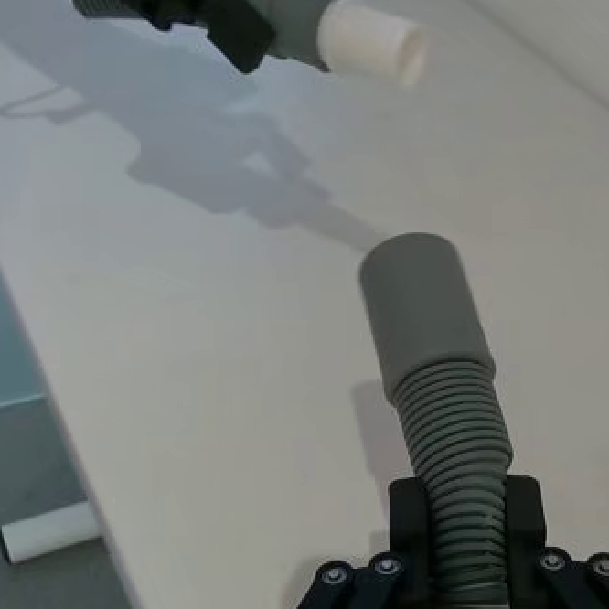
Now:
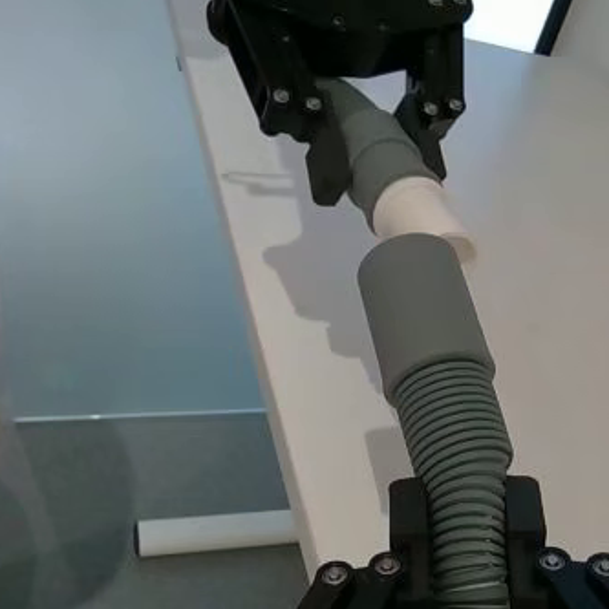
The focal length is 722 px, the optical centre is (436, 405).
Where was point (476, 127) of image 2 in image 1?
hidden
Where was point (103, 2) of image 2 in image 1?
out of view
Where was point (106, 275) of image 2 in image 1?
out of view
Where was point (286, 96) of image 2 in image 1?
moved
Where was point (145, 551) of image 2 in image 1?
[16, 556]
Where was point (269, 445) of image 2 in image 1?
hidden
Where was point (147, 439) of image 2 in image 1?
out of view
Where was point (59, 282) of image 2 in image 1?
out of view
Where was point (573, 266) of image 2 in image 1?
[398, 171]
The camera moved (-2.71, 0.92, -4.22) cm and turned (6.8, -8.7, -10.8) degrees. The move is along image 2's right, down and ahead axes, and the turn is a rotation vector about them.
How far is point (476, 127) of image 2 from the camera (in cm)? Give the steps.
Same point in image 1: hidden, so can't triangulate
Depth ≈ 63.6 cm
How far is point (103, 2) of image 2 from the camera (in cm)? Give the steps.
Same point in image 1: out of view, so can't triangulate
Depth ≈ 77.7 cm
